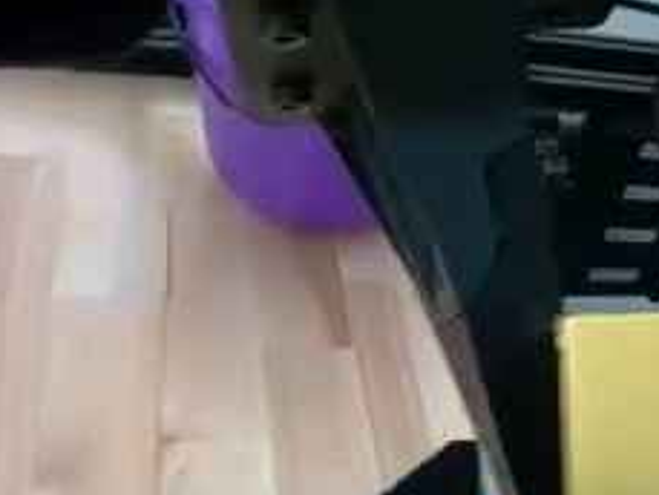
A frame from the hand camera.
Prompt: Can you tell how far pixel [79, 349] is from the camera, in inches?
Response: 17.2 inches

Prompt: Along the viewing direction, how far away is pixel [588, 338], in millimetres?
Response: 92 millimetres

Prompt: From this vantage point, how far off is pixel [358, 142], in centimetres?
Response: 11.4 centimetres

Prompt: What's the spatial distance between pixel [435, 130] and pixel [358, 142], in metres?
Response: 0.019 metres

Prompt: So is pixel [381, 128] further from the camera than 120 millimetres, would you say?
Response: nope

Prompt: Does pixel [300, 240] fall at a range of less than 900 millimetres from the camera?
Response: yep

